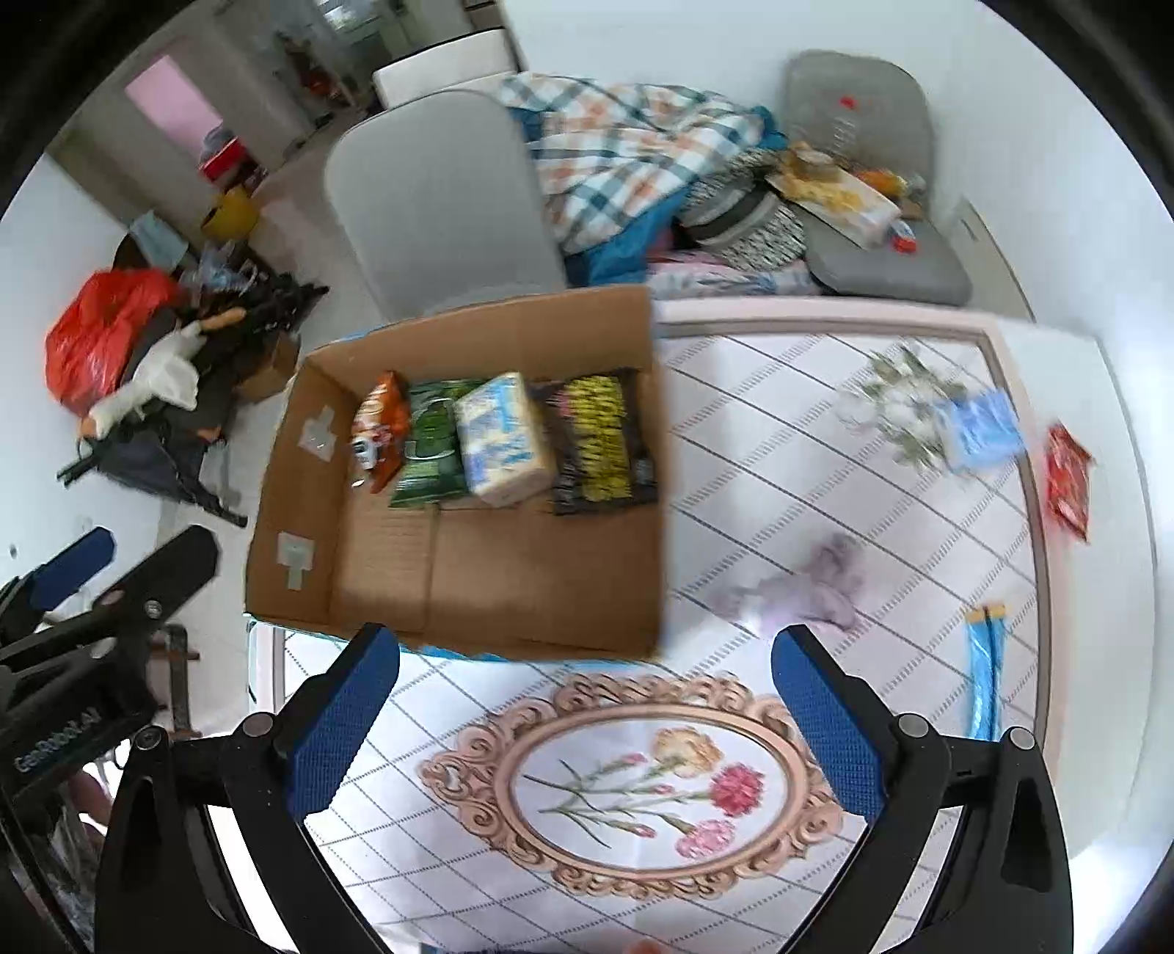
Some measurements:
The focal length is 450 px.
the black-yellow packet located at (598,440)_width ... 72 mm.
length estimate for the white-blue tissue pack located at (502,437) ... 100 mm.
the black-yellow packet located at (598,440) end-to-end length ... 110 mm.
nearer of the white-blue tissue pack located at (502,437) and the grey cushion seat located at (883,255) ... The white-blue tissue pack.
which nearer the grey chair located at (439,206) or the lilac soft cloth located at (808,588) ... The lilac soft cloth.
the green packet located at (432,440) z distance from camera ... 352 mm.
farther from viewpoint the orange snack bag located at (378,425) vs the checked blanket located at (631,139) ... The checked blanket.
